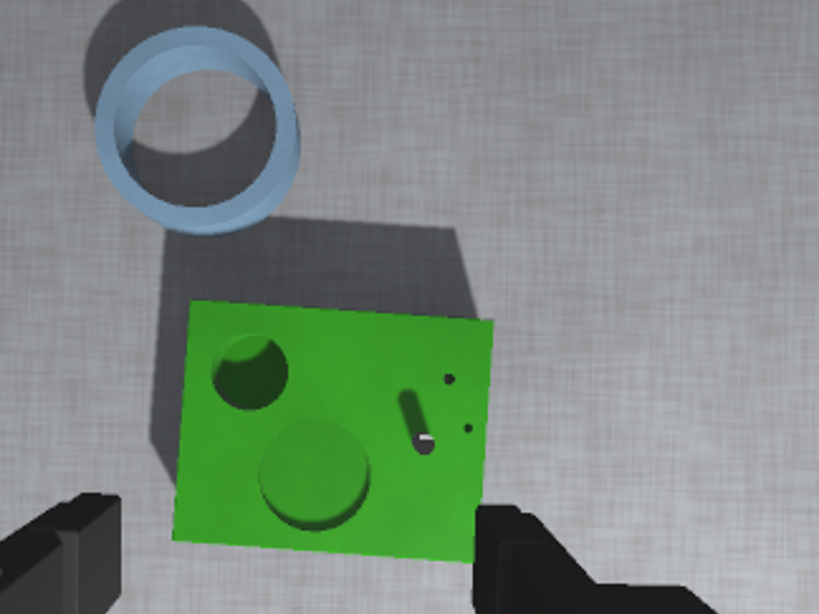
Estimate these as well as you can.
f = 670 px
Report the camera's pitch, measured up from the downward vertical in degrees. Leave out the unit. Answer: 7
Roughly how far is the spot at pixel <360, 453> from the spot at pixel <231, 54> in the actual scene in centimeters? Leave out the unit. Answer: 19
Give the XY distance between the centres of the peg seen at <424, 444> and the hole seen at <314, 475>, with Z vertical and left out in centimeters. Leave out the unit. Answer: 5
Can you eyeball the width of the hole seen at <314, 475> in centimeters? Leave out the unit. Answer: 5
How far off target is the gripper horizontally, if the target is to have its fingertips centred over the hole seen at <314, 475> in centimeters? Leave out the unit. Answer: 1
